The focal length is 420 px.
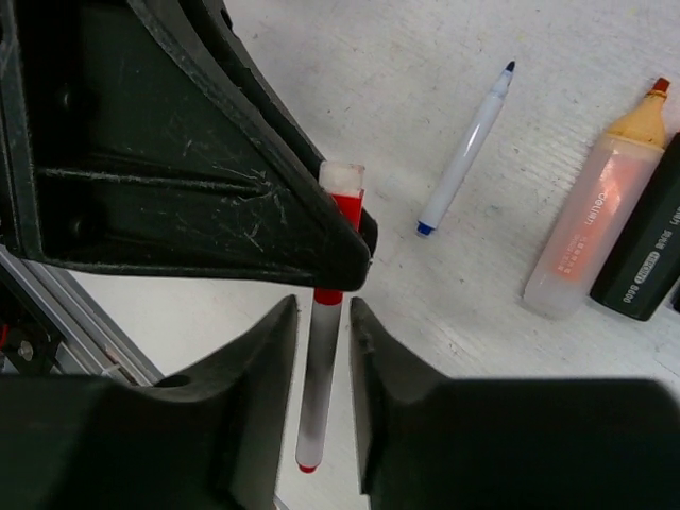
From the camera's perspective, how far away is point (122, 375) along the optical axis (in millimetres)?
347

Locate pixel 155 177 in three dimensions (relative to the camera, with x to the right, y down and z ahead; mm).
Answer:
(-44, -20, 98)

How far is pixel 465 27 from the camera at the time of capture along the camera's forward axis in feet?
0.646

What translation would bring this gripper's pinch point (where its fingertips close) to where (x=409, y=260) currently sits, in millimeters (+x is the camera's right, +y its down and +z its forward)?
(43, -17, 73)

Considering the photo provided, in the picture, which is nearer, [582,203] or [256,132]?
[256,132]

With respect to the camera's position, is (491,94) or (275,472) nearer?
(275,472)

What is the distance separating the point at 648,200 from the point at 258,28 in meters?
0.223

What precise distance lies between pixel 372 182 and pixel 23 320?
0.365 m

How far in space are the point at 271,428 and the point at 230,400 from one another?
0.039m

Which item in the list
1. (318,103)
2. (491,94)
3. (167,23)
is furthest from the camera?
(318,103)

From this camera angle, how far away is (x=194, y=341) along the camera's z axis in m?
0.299

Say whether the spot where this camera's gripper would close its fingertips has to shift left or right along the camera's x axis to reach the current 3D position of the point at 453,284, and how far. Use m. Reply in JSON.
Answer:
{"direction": "right", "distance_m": 0.064}

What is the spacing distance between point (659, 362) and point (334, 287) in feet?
0.521

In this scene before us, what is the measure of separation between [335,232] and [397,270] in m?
0.125

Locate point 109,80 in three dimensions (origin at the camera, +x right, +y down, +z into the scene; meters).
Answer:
(-0.053, -0.041, 0.094)

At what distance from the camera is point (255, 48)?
9.84 inches

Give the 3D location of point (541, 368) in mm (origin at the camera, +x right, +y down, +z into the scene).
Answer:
(97, 51, 199)

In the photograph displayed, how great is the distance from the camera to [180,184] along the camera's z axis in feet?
0.326

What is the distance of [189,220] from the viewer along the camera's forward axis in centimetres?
10.6

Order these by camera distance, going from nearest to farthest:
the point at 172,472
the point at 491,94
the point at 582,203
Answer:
1. the point at 172,472
2. the point at 582,203
3. the point at 491,94

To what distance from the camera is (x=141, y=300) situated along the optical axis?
1.050ft

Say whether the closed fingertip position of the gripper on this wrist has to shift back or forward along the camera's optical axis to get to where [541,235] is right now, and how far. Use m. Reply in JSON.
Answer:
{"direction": "forward", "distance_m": 0.043}

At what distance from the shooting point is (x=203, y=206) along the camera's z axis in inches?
4.12

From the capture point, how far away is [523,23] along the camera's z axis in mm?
186

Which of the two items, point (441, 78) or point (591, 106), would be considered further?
point (441, 78)

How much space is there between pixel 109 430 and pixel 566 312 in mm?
188

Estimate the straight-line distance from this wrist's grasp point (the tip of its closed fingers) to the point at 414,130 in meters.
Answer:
0.115
